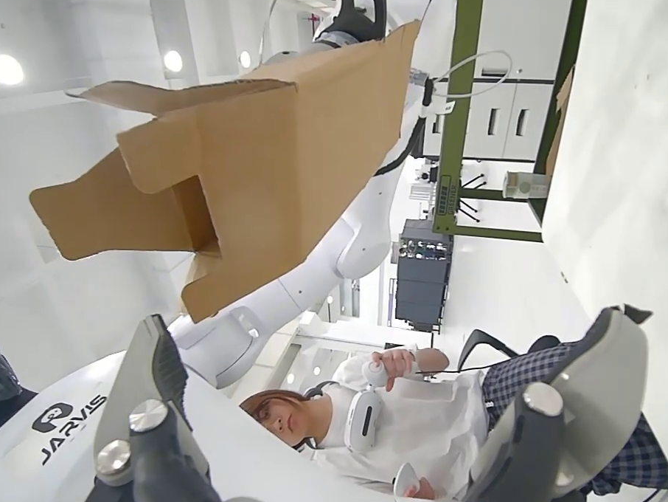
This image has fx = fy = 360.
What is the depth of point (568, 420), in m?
0.082
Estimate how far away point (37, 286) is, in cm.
345.9
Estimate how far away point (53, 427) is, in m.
0.296
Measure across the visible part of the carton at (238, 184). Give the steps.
True size ~ 17.3 cm
Edge pixels: (44, 223), (385, 155)
Apparent size = sqrt((385 - 44)**2 + (223 - 155)**2) = 348 px
